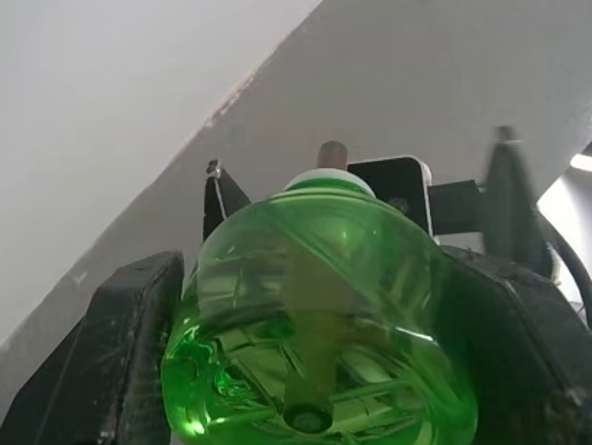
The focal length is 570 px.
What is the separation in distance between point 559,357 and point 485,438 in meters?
0.023

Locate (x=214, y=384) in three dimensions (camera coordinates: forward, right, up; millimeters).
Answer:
(86, -12, -24)

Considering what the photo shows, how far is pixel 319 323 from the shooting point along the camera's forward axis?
78mm

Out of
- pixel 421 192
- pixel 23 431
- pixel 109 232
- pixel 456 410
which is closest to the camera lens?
pixel 23 431

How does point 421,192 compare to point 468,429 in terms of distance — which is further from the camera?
point 421,192

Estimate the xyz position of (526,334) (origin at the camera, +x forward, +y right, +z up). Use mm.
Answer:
(70, 27, -13)

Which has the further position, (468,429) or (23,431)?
(468,429)

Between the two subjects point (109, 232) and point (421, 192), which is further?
point (109, 232)

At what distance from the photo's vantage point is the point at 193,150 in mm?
741

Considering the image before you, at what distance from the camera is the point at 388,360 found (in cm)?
8.0

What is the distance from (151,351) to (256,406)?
21 mm

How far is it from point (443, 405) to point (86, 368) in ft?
0.160

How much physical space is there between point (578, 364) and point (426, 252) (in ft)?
0.111

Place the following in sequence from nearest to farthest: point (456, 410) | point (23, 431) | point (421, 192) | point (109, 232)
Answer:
point (23, 431) → point (456, 410) → point (421, 192) → point (109, 232)

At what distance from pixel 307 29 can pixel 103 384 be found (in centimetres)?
73.6

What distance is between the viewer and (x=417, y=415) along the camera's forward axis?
8.5 cm

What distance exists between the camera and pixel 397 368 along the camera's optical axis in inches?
3.16

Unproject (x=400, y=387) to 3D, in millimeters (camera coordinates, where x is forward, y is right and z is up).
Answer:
(82, 15, -23)

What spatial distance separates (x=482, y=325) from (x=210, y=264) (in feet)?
0.140

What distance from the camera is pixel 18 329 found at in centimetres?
70.3

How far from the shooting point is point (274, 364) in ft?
0.272

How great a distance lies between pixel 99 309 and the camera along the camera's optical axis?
0.077 metres

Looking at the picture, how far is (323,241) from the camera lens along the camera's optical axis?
91 mm
